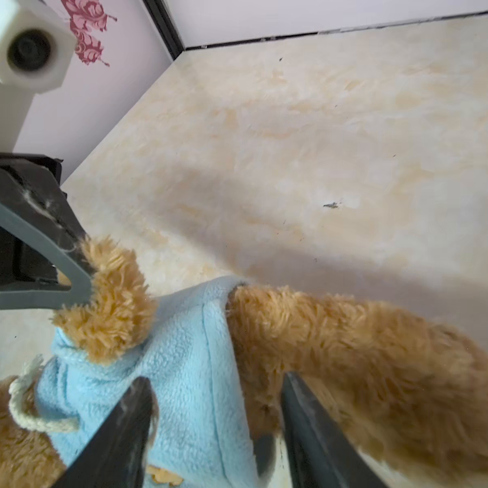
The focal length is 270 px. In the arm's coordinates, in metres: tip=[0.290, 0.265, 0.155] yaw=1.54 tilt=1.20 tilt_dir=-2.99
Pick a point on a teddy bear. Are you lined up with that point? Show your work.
Teddy bear: at (422, 402)
Where the gripper would land, going straight down: (234, 399)
Gap right in the image ≈ 0.066 m
Gap up in the image ≈ -0.003 m
Image right, in the arm's axes = (cos(yaw), sin(yaw)) = (cos(1.54), sin(1.54)) = (0.031, 1.000)
Image up, in the arm's axes = (-sin(yaw), cos(yaw)) = (-1.000, 0.031)
Move = gap right × image right + gap up × image up = 0.066 × (0.031, 1.000) + (-0.003) × (-1.000, 0.031) = (0.005, 0.066) m
Goal = tip + move = (0.290, 0.265) + (0.005, 0.066) = (0.295, 0.331) m
Distance to move = √(0.005² + 0.066²) = 0.066 m
Lined up (within 0.02 m)? 0.066 ≥ 0.02, so no
